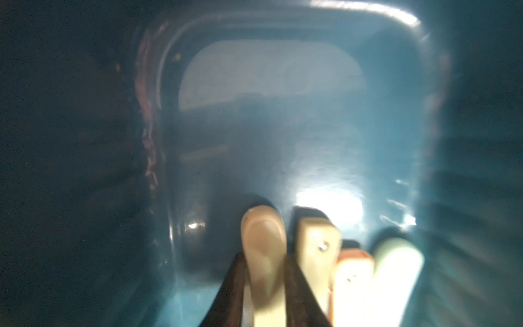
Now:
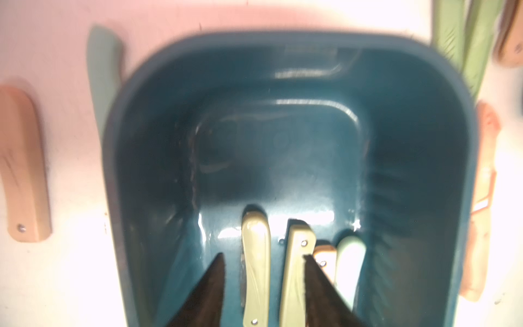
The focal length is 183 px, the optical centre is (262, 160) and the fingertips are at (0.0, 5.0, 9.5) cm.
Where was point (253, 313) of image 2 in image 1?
out of view
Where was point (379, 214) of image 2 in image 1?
[449, 204]
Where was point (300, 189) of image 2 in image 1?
[322, 162]
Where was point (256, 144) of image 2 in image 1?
[254, 84]
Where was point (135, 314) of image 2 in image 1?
out of view
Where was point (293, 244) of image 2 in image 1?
[306, 247]
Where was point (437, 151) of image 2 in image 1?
out of view
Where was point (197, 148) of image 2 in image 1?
[157, 85]
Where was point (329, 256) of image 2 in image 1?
[360, 267]
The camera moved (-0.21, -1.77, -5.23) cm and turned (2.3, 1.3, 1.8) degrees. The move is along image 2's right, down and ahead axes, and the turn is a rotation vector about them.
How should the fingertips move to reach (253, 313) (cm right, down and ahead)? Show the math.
In image 1: out of view, so can't triangulate
Estimated depth ≈ 15.0 cm
Right of the camera ≈ -0.7 cm
Down from the camera ≈ 11.7 cm
Offset = (right, down, depth) - fingertips = (-0.7, 11.7, 15.0) - (0.0, 5.0, 9.5) = (-0.7, 6.7, 5.5) cm
If I closed now, would that point be between the fingertips? no
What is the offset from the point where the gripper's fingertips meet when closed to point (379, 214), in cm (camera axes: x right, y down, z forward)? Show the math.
In image 1: (449, 204)
Lens distortion: small
Corrected for the turn = (449, 204) rotated by (-2.3, -1.3, -1.8) degrees = (444, 205)
Disparity in x = 444 - 379 = 65 px
Pixels from centre = 444 - 262 = 182 px
Depth = (focal length · move right - pixels from centre · move ahead) / disparity = (183 · (-0.21) - 182 · (-5.23)) / 65 = (-38.43 - (-951.86)) / 65 = 913.43 / 65 = 14.1 cm
Right of the camera ≈ 9.0 cm
Down from the camera ≈ 3.9 cm
Offset = (right, down, depth) - fingertips = (9.0, 3.9, 14.1) - (0.0, 5.0, 9.5) = (9.0, -1.1, 4.6) cm
If I closed now, would that point be between the fingertips? no
